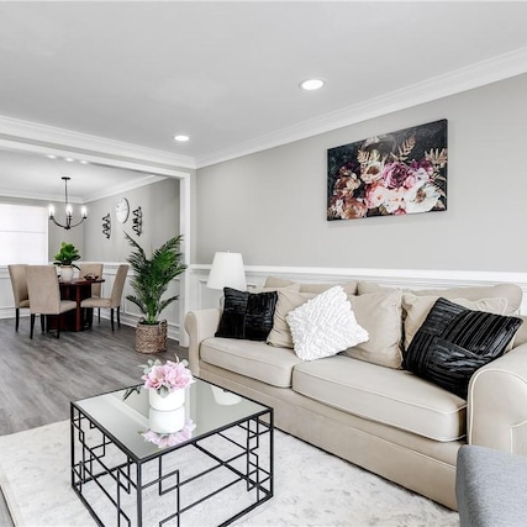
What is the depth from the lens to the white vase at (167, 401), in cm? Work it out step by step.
Edges: (148, 400), (185, 400)
Actual span across the view ≈ 15.7 cm
Span in pixels = 185 - 148 = 37 px
Focal length ≈ 380 px
Depth = focal length * actual span / span in pixels = 380 * 15.7 / 37 = 161.2 cm
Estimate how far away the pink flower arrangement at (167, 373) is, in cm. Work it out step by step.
Edges: (141, 377), (193, 377)
Actual span across the view ≈ 22.2 cm
Span in pixels = 193 - 141 = 52 px
Depth = focal length * actual span / span in pixels = 380 * 22.2 / 52 = 162.2 cm
